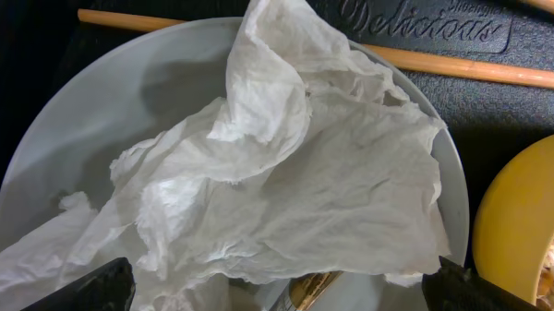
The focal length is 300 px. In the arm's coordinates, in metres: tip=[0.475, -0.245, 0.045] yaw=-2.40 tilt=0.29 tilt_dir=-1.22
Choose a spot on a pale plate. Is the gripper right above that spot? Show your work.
Pale plate: at (155, 79)
Spot straight below the gripper: (277, 272)
Gap right in the image ≈ -0.042 m
Gap up in the image ≈ 0.061 m
Image right, in the arm's axes = (cos(yaw), sin(yaw)) = (cos(-2.40), sin(-2.40)) = (-0.737, -0.675)
Image up, in the arm's axes = (-sin(yaw), cos(yaw)) = (0.675, -0.737)
Move = gap right * image right + gap up * image up = -0.042 * (-0.737, -0.675) + 0.061 * (0.675, -0.737) = (0.072, -0.017) m
Goal = tip + move = (0.475, -0.245) + (0.072, -0.017) = (0.547, -0.262) m
Length of the move = sqrt(0.072^2 + (-0.017)^2) = 0.074 m
Lined up (within 0.02 m)? 0.074 >= 0.02, so no
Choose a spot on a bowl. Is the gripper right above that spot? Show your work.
Bowl: at (529, 199)
Spot straight below the gripper: (277, 272)
Gap right in the image ≈ 0.101 m
Gap up in the image ≈ 0.017 m
Image right, in the arm's axes = (cos(yaw), sin(yaw)) = (cos(-2.40), sin(-2.40)) = (-0.737, -0.675)
Image up, in the arm's axes = (-sin(yaw), cos(yaw)) = (0.675, -0.737)
Move = gap right * image right + gap up * image up = 0.101 * (-0.737, -0.675) + 0.017 * (0.675, -0.737) = (-0.063, -0.081) m
Goal = tip + move = (0.475, -0.245) + (-0.063, -0.081) = (0.412, -0.326) m
Length of the move = sqrt((-0.063)^2 + (-0.081)^2) = 0.103 m
Lined up (within 0.02 m)? 0.103 >= 0.02, so no
